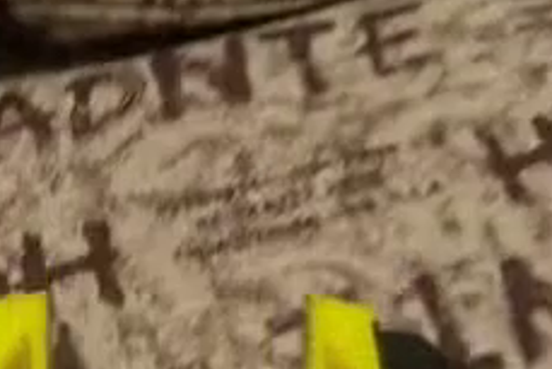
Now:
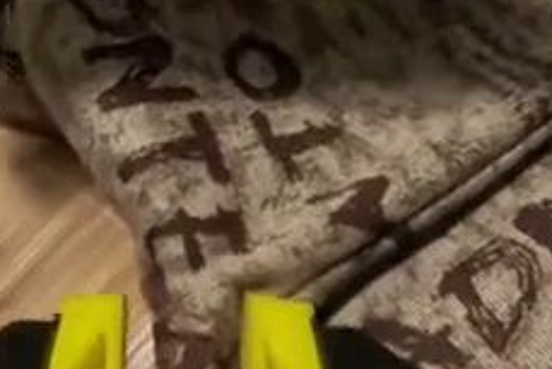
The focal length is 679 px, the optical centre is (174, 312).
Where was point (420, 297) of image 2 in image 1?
[48, 83]
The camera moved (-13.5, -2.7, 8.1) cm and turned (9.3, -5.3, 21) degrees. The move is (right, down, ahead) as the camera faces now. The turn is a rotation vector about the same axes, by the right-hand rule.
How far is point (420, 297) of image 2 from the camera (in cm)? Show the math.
Same point in image 1: (48, 83)
Lens distortion: too large to triangulate
Depth by eye: about 21.9 cm
